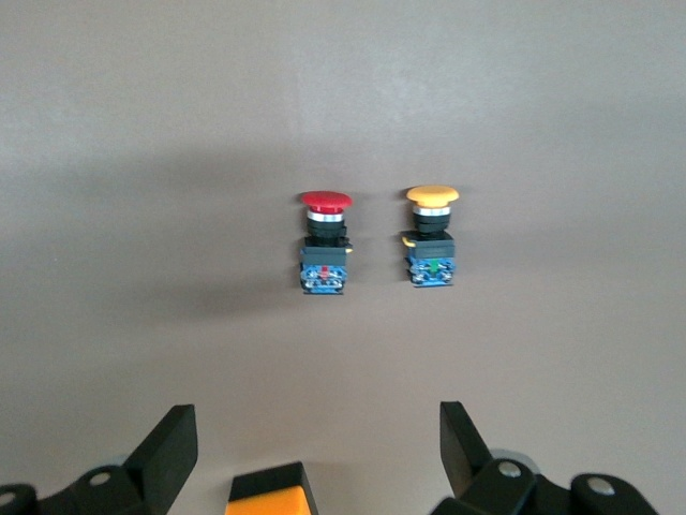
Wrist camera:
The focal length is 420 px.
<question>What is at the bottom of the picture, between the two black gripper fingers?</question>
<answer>An orange and black object</answer>
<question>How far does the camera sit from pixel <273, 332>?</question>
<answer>~14.4 in.</answer>
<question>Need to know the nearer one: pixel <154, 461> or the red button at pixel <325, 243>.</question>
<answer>Pixel <154, 461>.</answer>
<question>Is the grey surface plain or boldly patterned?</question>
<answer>Plain, with soft shadows</answer>
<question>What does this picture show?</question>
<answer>Two push-button switches, one with a red cap and one with a yellow cap, lie on a plain grey surface, with black gripper fingers and an orange and black object at the bottom edge.</answer>
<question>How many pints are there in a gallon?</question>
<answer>Eight pints</answer>
